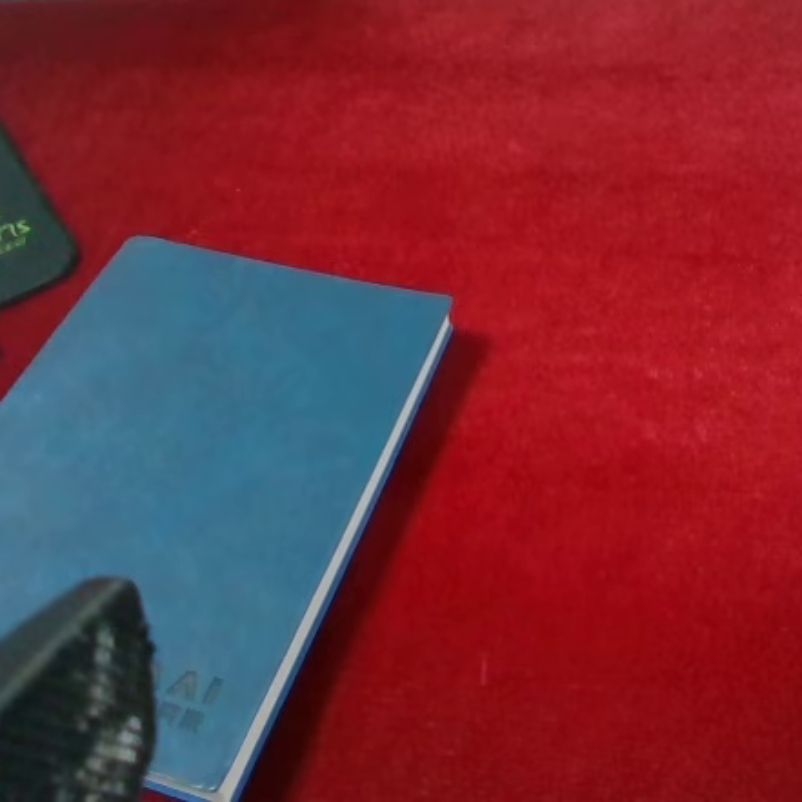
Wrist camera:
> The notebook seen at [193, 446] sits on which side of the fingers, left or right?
left
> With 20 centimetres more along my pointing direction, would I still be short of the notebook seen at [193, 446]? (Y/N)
Y
